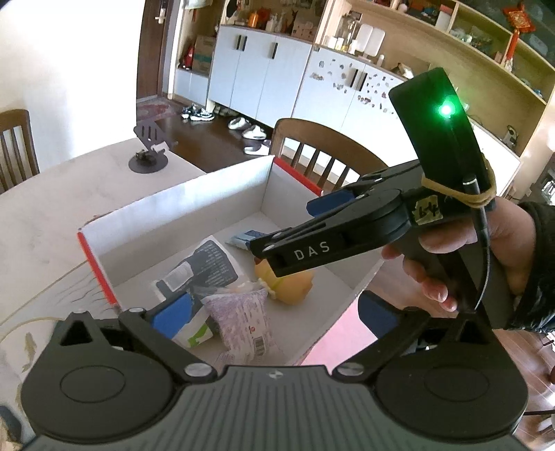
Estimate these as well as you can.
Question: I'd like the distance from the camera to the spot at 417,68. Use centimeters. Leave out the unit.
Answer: 142.3

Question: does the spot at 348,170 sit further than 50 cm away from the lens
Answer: Yep

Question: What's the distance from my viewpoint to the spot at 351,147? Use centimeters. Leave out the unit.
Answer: 71.5

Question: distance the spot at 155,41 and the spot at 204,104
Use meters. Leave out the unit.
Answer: 1.041

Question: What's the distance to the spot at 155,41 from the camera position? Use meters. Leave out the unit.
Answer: 2.094

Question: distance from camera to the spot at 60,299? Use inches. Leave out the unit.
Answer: 9.5

